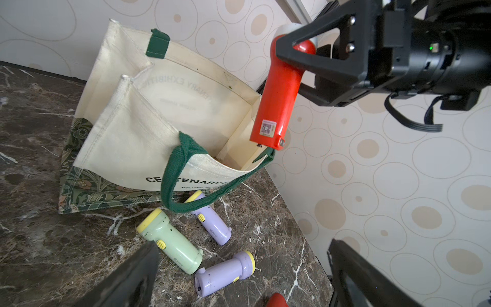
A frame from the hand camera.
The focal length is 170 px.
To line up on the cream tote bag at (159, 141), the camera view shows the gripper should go up.
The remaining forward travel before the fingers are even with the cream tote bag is 4 in.
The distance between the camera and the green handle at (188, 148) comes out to 7 in.
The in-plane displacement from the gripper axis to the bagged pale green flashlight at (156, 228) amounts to 6 in to the left and 6 in down.
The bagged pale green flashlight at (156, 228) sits 10 in from the gripper's fingertips.
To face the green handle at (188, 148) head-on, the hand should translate 2 in to the left and 1 in up.
